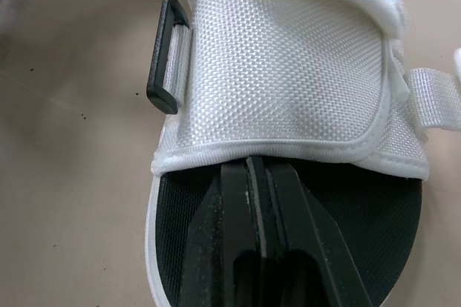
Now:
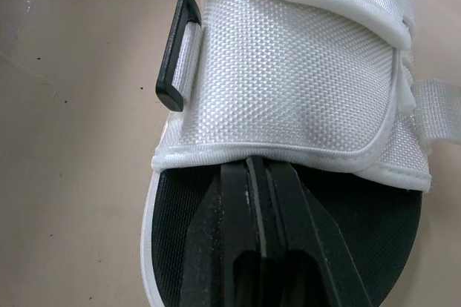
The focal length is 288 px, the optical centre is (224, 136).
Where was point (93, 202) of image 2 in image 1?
[95, 210]
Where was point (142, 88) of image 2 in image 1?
[137, 94]
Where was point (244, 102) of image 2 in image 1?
[238, 100]
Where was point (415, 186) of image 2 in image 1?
[414, 174]
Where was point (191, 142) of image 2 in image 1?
[188, 143]
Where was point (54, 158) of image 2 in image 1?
[53, 168]
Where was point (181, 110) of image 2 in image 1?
[175, 112]
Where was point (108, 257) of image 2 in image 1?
[112, 265]
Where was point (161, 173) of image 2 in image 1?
[161, 176]
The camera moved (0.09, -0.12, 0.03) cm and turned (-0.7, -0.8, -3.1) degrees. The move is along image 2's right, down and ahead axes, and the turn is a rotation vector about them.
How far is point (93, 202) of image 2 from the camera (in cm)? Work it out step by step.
Same point in image 1: (95, 210)
Lens distortion: small
Corrected for the turn = (95, 210) rotated by (0.7, 0.8, 3.1) degrees = (96, 199)
Parallax in x = 96 - 93 = 3 px, too small to triangulate
Depth by eye ≈ 10.7 cm
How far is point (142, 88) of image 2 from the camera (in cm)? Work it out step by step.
Same point in image 1: (137, 94)
Lens distortion: small
Corrected for the turn = (137, 94) rotated by (0.7, 0.8, 3.1) degrees = (144, 86)
Parallax in x = 144 - 142 = 2 px, too small to triangulate
Depth by eye ≈ 13.7 cm
